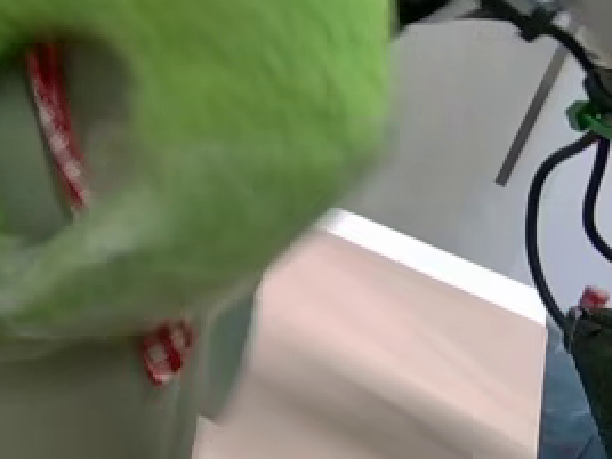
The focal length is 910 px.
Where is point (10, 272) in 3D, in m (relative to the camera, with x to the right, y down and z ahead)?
(-0.034, 0.005, 0.101)

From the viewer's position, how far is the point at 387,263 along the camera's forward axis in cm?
70.6

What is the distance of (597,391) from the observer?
0.332ft

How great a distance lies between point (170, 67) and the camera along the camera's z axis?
0.320 ft

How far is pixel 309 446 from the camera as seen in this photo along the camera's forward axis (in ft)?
1.33

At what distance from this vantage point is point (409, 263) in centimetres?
72.6

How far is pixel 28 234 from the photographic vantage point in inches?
4.19

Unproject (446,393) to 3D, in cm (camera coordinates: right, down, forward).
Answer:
(7.8, 9.3, 51.5)

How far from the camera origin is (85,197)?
10.5cm

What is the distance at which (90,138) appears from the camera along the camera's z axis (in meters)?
0.11

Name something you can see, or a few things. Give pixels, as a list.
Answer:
- green plush keychain [90,71]
